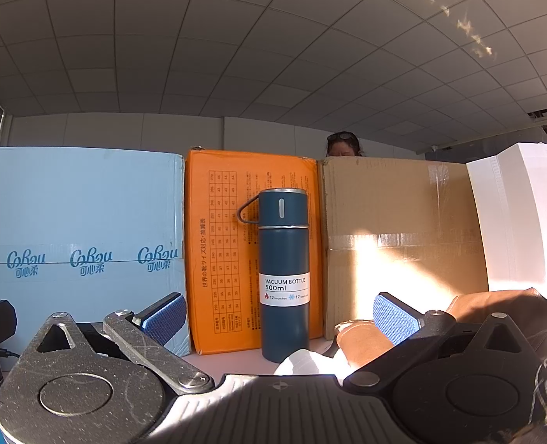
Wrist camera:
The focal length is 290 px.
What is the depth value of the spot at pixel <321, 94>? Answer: about 3335 mm
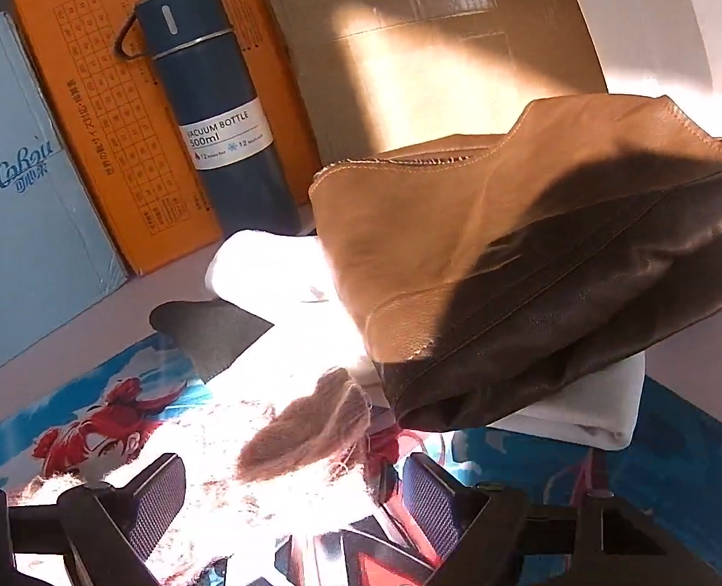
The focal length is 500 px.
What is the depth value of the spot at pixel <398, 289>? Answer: about 196 mm
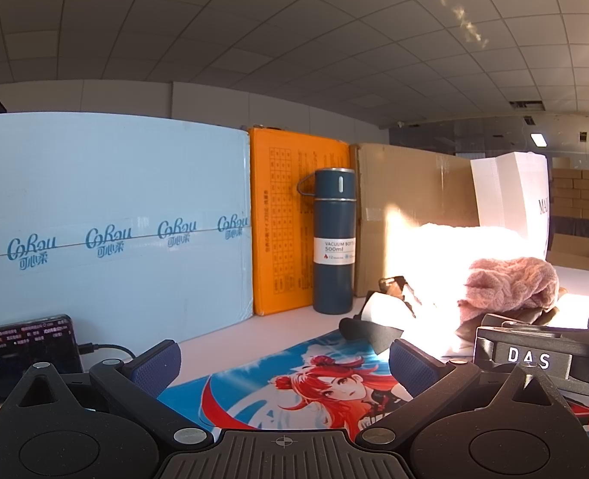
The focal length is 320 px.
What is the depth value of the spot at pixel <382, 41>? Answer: about 2708 mm
